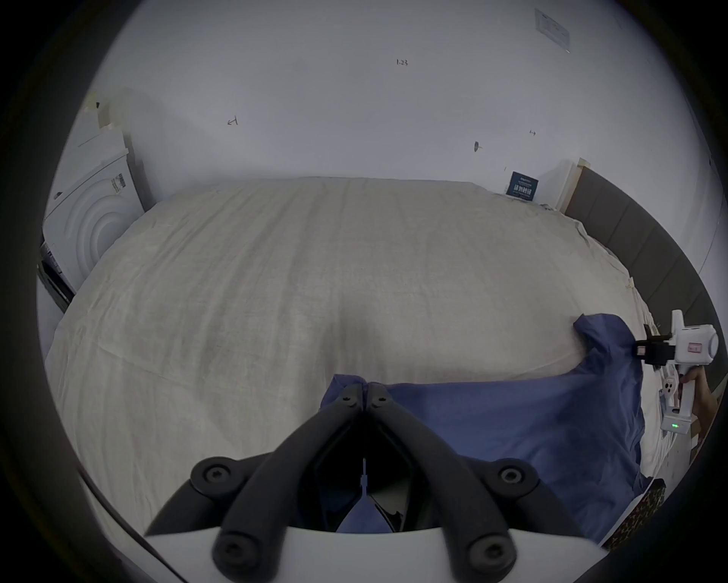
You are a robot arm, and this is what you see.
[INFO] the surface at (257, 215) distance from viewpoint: 48.0 centimetres
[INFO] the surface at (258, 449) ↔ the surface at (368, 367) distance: 15.5 centimetres
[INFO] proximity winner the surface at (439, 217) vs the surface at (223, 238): the surface at (223, 238)
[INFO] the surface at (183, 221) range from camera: 47.3 centimetres
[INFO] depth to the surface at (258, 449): 16.6 centimetres
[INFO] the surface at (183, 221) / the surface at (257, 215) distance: 27.6 centimetres
